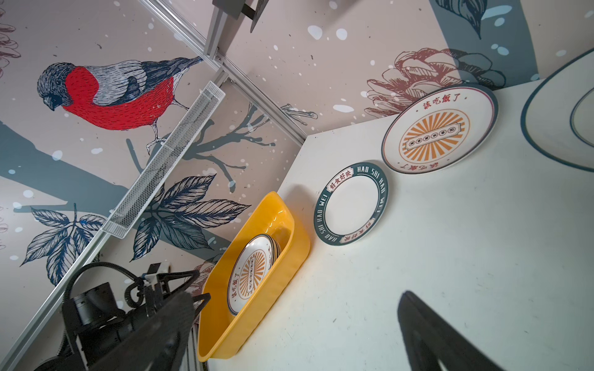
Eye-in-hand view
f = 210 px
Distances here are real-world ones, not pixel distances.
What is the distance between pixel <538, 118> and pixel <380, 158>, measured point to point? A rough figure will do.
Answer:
22 cm
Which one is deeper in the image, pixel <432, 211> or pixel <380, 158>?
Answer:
pixel <380, 158>
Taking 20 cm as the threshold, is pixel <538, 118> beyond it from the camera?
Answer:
yes
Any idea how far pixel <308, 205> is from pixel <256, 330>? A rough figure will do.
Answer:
29 cm
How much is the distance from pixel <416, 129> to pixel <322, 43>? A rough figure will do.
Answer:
26 cm
